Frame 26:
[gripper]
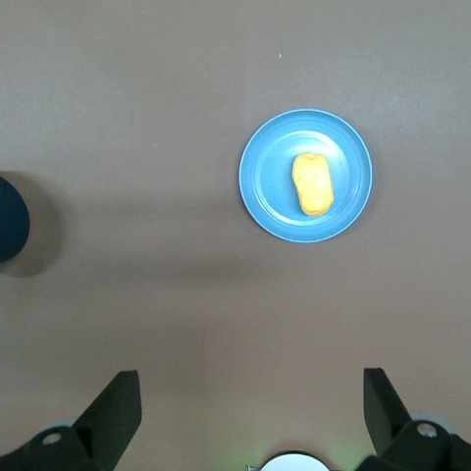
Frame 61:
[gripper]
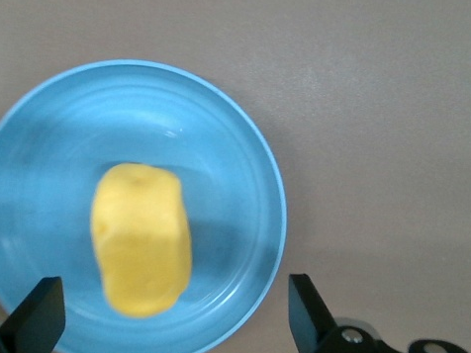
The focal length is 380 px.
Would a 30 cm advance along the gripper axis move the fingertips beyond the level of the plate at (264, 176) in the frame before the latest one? No.
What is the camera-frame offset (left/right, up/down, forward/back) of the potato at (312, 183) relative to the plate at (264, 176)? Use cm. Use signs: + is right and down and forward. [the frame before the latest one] +6.9, +1.8, -4.5
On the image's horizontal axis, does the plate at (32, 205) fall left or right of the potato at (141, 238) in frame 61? left
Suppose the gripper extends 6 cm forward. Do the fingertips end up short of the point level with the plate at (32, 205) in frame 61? Yes.
